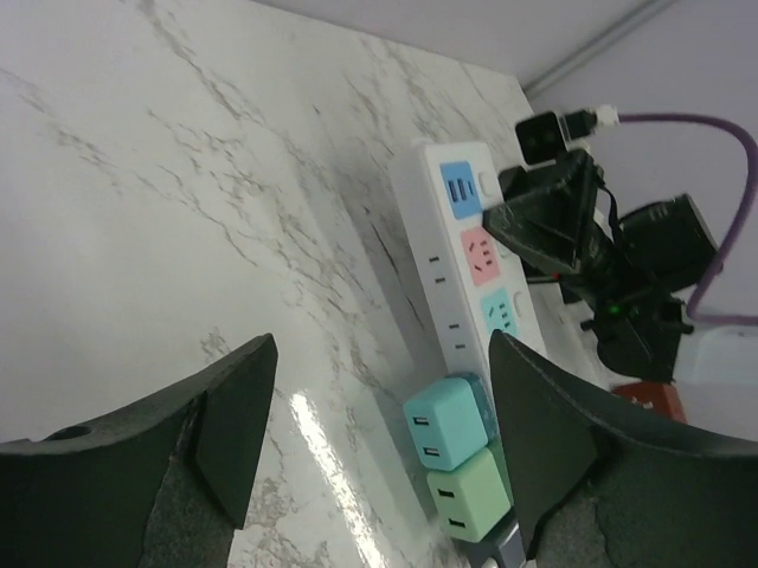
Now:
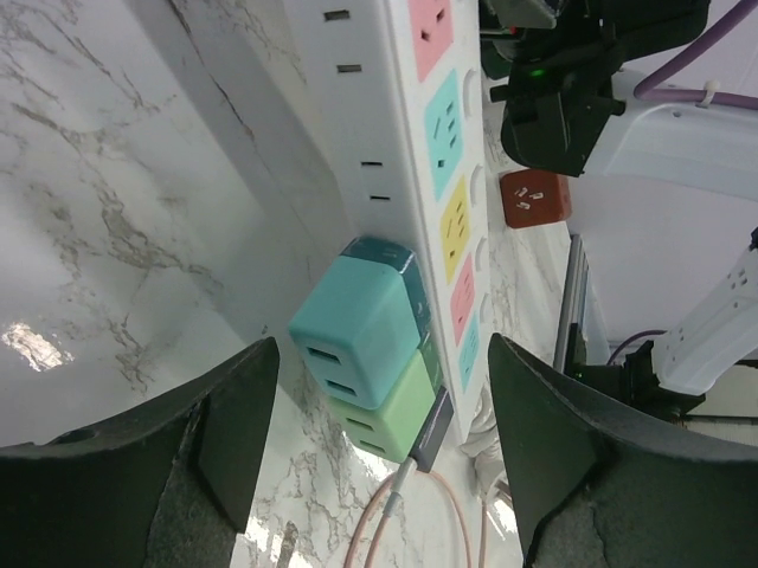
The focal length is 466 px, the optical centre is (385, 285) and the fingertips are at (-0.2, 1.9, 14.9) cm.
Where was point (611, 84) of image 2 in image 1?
[681, 314]
